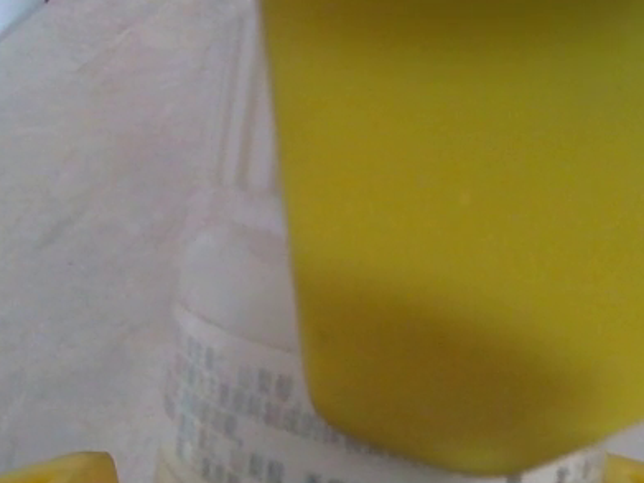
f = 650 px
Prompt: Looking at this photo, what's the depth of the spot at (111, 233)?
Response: 38.5 cm.

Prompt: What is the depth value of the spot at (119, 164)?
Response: 42.1 cm.

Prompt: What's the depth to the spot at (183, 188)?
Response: 40.0 cm.

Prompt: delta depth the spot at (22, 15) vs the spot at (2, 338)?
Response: 20.0 cm.

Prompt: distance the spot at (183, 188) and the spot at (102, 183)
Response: 5.5 cm.

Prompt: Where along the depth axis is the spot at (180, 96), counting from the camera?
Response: 45.6 cm.

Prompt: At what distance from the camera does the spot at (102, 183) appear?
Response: 41.2 cm.

